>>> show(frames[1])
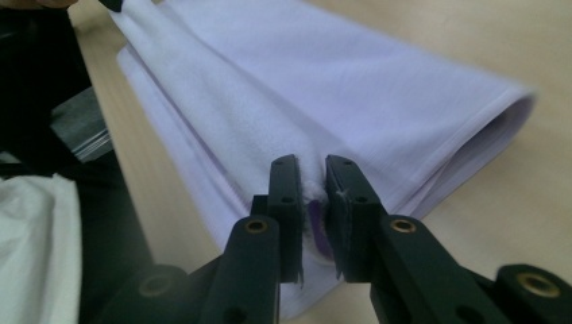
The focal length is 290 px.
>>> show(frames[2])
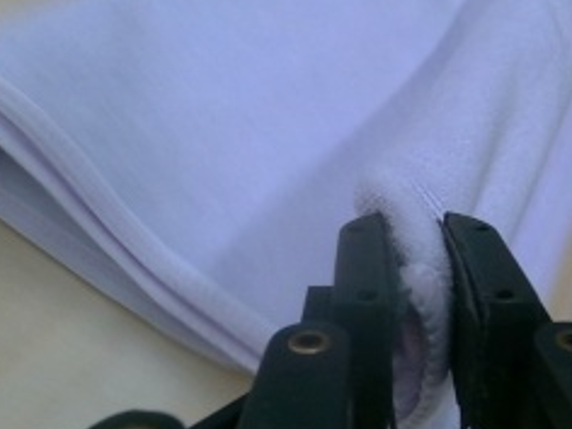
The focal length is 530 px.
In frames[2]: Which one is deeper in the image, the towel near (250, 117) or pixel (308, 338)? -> The towel near (250, 117)
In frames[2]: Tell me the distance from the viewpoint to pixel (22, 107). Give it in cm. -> About 11.6 cm
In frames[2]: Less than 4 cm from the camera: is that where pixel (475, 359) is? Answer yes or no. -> No
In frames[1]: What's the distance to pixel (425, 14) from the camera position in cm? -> About 25.1 cm
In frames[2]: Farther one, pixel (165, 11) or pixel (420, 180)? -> Pixel (165, 11)
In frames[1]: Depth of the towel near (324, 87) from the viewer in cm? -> About 19.3 cm
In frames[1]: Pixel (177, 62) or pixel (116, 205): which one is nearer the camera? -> Pixel (177, 62)
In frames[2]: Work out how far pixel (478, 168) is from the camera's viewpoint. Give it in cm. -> About 13.7 cm
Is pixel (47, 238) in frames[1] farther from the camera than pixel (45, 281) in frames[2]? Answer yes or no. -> Yes
